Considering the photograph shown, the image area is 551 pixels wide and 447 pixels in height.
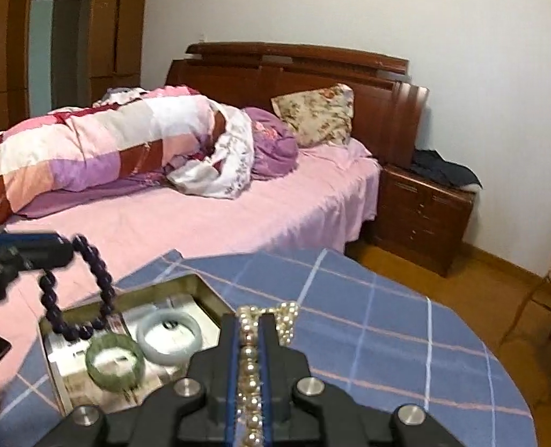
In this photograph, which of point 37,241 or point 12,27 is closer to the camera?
point 37,241

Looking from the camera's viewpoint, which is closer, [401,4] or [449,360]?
[449,360]

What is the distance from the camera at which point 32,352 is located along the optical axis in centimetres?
26.9

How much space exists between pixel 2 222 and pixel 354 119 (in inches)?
70.01

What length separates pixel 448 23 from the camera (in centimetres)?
151.1

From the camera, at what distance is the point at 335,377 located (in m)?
0.324

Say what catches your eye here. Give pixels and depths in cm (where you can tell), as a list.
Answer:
- tin (53, 356): 26.7 cm
- bracelet (93, 287)
- pale bangle (171, 335)
- pearl necklace (249, 388)
- green bangle (115, 354)

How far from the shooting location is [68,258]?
0.186 m

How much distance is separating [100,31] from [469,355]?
10.922 ft

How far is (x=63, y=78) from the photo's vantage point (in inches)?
104.08

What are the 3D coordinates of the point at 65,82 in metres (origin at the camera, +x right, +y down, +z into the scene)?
(-2.097, -1.492, 2.638)

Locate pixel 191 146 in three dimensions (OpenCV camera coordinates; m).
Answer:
(-0.294, -0.279, 1.128)

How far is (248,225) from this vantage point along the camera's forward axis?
36.96 inches

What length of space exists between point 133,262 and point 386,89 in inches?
65.09

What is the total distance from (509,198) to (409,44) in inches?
43.53

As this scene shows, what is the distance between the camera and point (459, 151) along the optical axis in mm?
1757

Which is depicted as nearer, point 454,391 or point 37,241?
point 37,241

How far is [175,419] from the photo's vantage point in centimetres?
6.3
